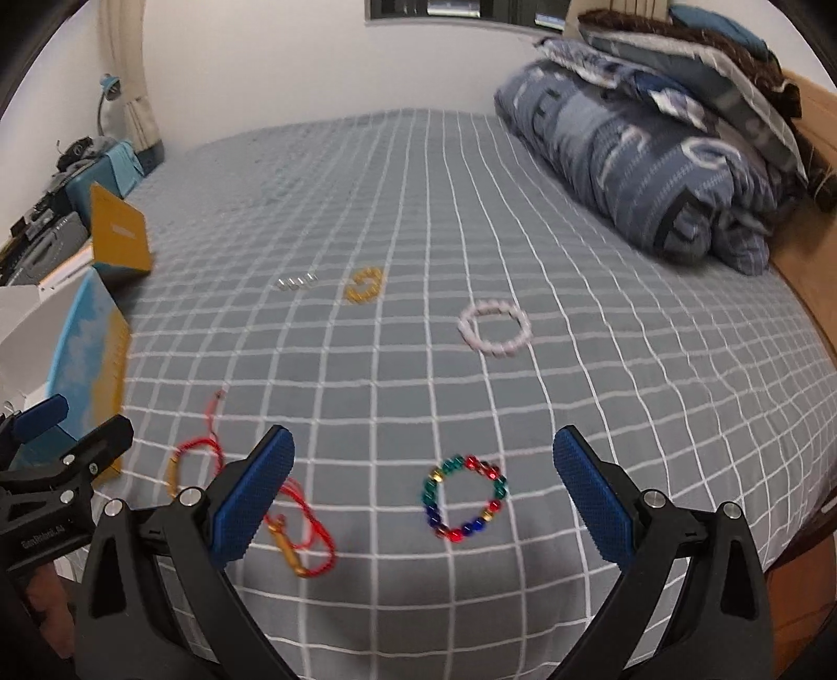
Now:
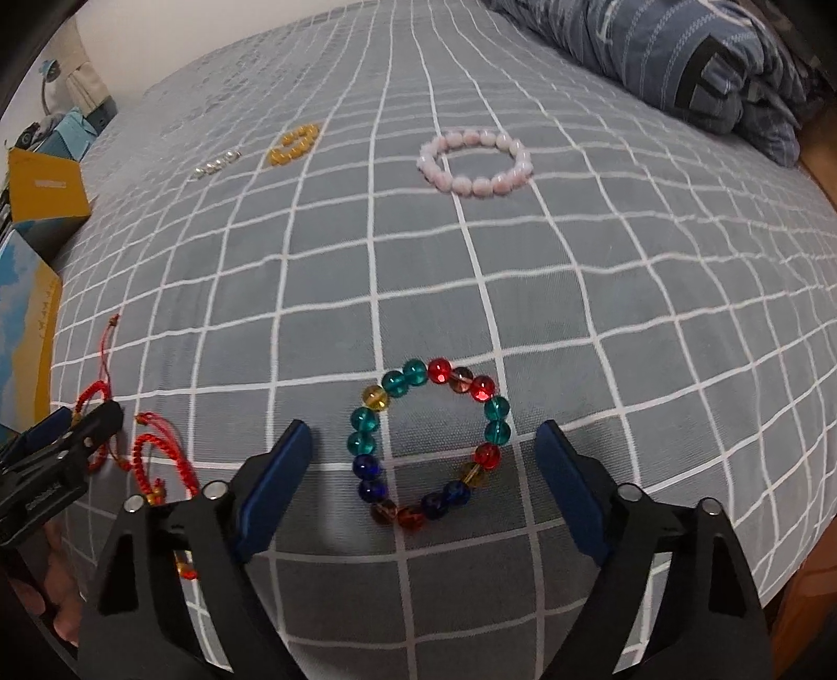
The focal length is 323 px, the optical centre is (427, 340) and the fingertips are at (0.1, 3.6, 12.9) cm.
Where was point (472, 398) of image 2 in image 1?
[487, 477]
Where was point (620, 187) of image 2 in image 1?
[589, 345]
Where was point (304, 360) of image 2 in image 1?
[392, 450]
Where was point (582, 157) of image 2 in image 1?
[566, 324]
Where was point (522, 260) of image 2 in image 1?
[519, 400]
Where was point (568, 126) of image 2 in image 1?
[561, 292]
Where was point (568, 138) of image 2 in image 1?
[559, 305]
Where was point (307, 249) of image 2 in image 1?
[388, 380]
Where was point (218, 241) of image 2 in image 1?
[317, 358]
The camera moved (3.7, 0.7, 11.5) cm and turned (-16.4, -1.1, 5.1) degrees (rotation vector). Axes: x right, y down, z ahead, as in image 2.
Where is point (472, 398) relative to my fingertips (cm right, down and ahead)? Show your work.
Match in image 1: (487, 477)
Lens distortion: too large to triangulate
Estimated depth ≈ 12.4 cm
Right of the camera = (x − centre x) × depth ÷ focal length = (472 − 427) × 12.4 ÷ 323 = 1.7 cm
Down from the camera = (y − centre y) × depth ÷ focal length = (398 − 340) × 12.4 ÷ 323 = 2.2 cm
Offset = (right, down, depth) − fingertips = (1.7, 2.2, 12.4) − (0.1, 3.6, 12.9) = (1.6, -1.4, -0.5) cm
Would the fingertips close on that exact spot? maybe
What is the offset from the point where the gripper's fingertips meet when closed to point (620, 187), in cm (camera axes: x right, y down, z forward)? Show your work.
Match in image 1: (589, 345)
Lens distortion: too large to triangulate
Estimated depth ≈ 16.9 cm
Right of the camera ≈ 12.9 cm
Down from the camera ≈ -10.2 cm
Offset = (right, down, depth) − fingertips = (12.9, -10.2, 16.9) − (0.1, 3.6, 12.9) = (12.8, -13.8, 4.0) cm
Would the fingertips close on that exact spot? no
